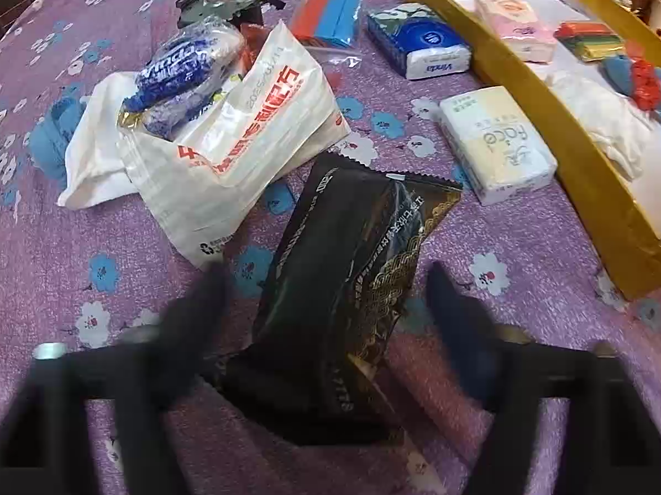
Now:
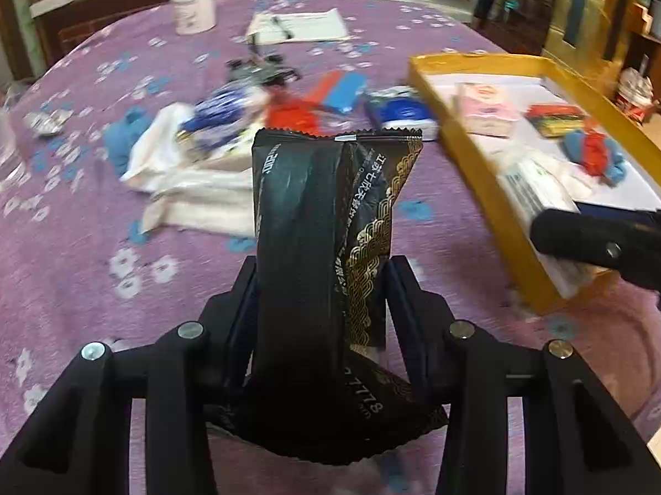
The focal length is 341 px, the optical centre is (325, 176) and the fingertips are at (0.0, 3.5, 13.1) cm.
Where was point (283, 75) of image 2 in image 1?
[254, 5]
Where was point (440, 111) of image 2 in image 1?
[474, 32]
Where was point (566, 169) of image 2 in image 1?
[625, 106]
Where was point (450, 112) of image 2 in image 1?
[489, 32]
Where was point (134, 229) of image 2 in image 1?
[94, 269]
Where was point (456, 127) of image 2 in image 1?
[502, 53]
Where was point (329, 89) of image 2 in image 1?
[317, 16]
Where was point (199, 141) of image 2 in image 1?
[154, 123]
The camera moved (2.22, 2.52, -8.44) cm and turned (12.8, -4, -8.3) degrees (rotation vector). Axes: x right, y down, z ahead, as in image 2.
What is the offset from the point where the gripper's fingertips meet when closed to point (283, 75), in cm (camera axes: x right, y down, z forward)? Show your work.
Same point in image 1: (254, 5)
Lens distortion: noticeable, but triangulation still works here
Without the rotation = (254, 5) rotated by (-12.8, 4, 8.3) degrees = (301, 87)
Shift in x = 301 - 283 = 18 px
Pixels from centre = 301 - 325 = -24 px
Depth = (focal length * move right - pixels from centre * move ahead) / shift = (341 * 2.22 - (-24) * (-8.44)) / 18 = (757.02 - 202.56) / 18 = 554.46 / 18 = 30.8 cm
Right of the camera ~ -4.0 cm
Down from the camera ~ -9.5 cm
From the fingertips = (right, down, depth) - fingertips = (-4.0, -9.5, 30.8) - (0.0, 3.5, 13.1) = (-4.0, -13.0, 17.7) cm
Between the fingers? no
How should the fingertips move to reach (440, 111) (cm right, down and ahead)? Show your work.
Same point in image 1: (474, 32)
Lens distortion: too large to triangulate
Depth ~ 30.1 cm
Right of the camera ~ 10.7 cm
Down from the camera ~ -6.1 cm
From the fingertips = (right, down, depth) - fingertips = (10.7, -6.1, 30.1) - (0.0, 3.5, 13.1) = (10.7, -9.6, 17.0) cm
Between the fingers? no
